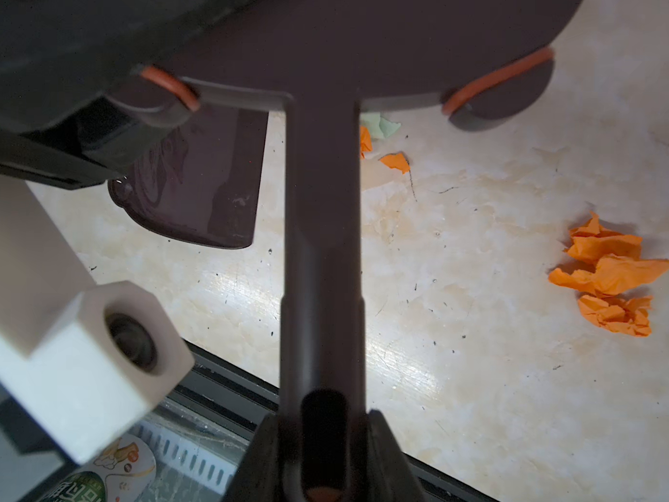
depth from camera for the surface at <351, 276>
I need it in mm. Approximately 83 mm.
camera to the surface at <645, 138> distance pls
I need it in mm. It's roughly 263 mm from the lens.
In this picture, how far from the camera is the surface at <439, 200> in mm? The depth is 287 mm.
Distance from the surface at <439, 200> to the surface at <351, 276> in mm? 226 mm
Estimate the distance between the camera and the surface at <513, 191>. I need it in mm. That's 279 mm.
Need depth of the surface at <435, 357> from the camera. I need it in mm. Around 305 mm.
